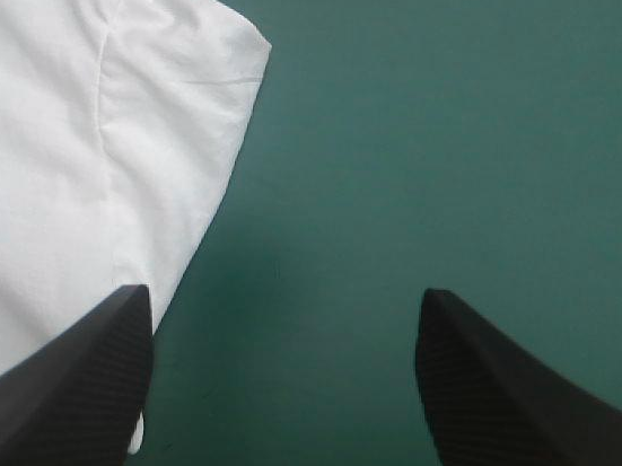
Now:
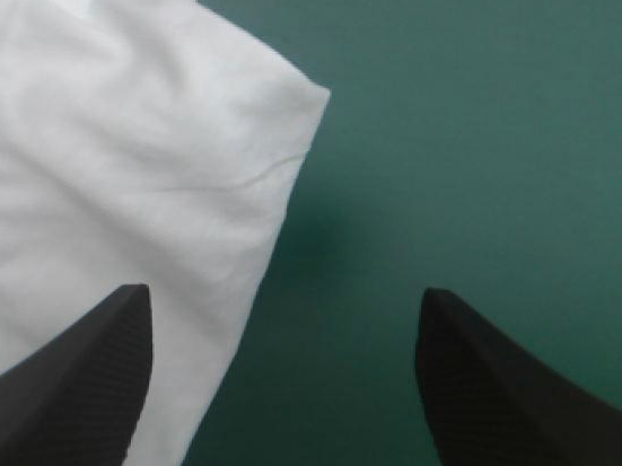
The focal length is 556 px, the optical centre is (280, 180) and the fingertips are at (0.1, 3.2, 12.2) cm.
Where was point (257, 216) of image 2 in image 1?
[235, 105]
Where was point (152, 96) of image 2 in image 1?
[184, 32]
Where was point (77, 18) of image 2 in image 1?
[149, 2]
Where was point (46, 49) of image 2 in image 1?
[130, 17]
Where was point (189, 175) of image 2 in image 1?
[201, 74]
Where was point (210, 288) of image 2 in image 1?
[211, 141]
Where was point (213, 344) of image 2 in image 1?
[213, 178]
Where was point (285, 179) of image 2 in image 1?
[250, 91]
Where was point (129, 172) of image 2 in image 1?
[173, 69]
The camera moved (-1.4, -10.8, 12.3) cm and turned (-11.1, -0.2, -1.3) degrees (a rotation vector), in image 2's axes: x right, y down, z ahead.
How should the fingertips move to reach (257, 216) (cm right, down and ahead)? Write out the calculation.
Match in image 1: (235, 105)
Lens distortion: small
With the camera's turn undone = (235, 105) rotated by (11.1, 0.2, 1.3) degrees = (238, -10)
Shift in y = -10 − 216 = -226 px
Pixels from centre = -10 − 180 = -190 px
Depth = (focal length × move down − pixels from centre × move ahead) / shift = (556 × (-10.8) − (-190) × 12.3) / (-226) = (-6004.8 − (-2337)) / (-226) = -3667.8 / (-226) = 16.2 cm
Right of the camera = (x − centre x) × depth / focal length = (257 − 280) × 16.2 / 556 = -0.7 cm
Down from the camera = (y − centre y) × depth / focal length = (216 − 180) × 16.2 / 556 = 1.0 cm
Offset = (right, down, depth) − fingertips = (-0.7, 1.0, 16.2) − (0.1, 3.2, 12.2) = (-0.8, -2.2, 4.0) cm
Between the fingers? no
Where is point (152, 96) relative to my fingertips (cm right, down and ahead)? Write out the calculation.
Match in image 1: (184, 32)
Lens distortion: small
With the camera's turn undone = (184, 32) rotated by (11.1, 0.2, 1.3) degrees = (184, -93)
Shift in y = -93 − 96 = -189 px
Pixels from centre = -93 − 180 = -273 px
Depth = (focal length × move down − pixels from centre × move ahead) / shift = (556 × (-10.8) − (-273) × 12.3) / (-189) = (-6004.8 − (-3357.9)) / (-189) = -2646.9 / (-189) = 14.0 cm
Right of the camera = (x − centre x) × depth / focal length = (152 − 280) × 14.0 / 556 = -3.2 cm
Down from the camera = (y − centre y) × depth / focal length = (96 − 180) × 14.0 / 556 = -2.1 cm
Offset = (right, down, depth) − fingertips = (-3.2, -2.1, 14.0) − (0.1, 3.2, 12.2) = (-3.3, -5.3, 1.8) cm
Between the fingers? no
